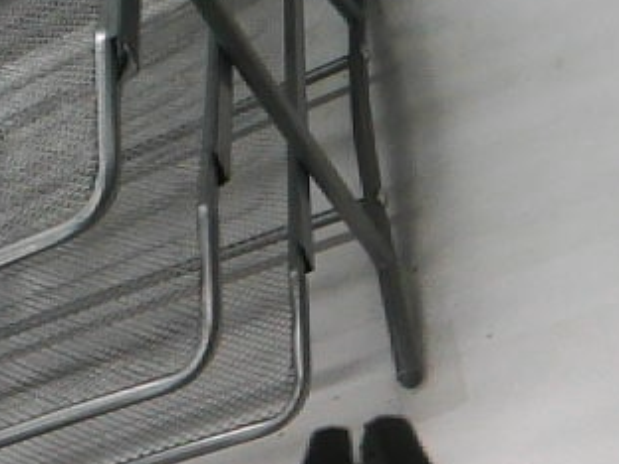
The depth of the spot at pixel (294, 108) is 0.405 m.
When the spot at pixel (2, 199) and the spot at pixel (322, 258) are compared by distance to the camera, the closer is the spot at pixel (2, 199).
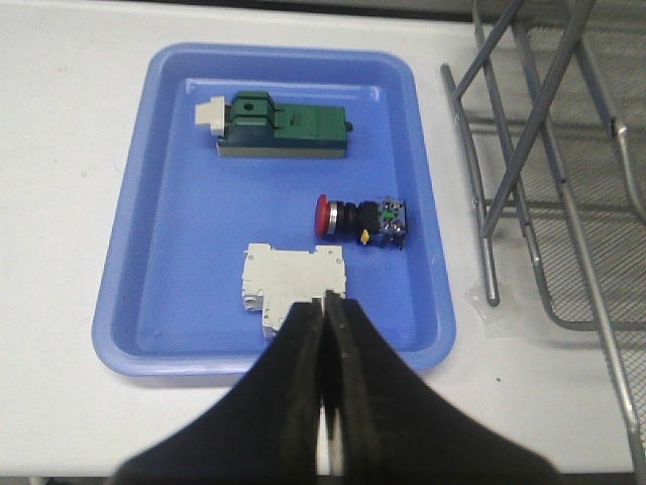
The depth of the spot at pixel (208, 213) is 0.434 m.
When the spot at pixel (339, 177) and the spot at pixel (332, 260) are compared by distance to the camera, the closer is the spot at pixel (332, 260).
